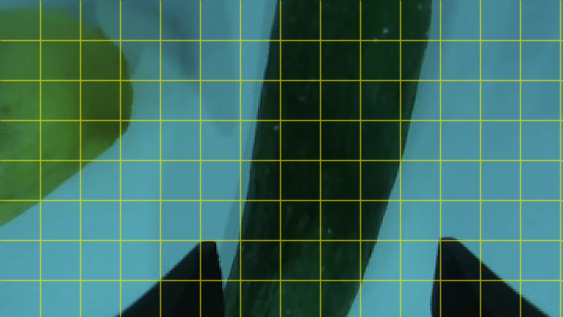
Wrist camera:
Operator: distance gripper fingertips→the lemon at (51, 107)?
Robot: 77 mm.
